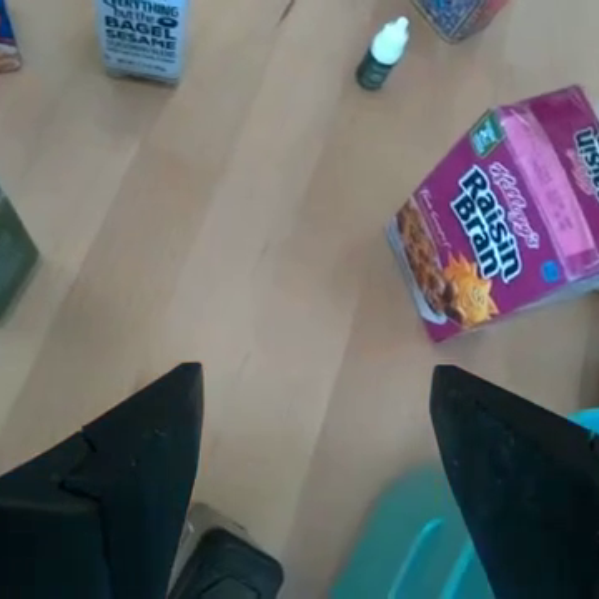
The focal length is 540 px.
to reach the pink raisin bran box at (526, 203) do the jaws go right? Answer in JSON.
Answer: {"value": true}
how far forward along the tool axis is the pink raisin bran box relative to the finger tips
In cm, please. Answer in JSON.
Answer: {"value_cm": 9.7}
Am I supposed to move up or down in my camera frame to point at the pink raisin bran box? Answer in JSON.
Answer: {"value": "up"}
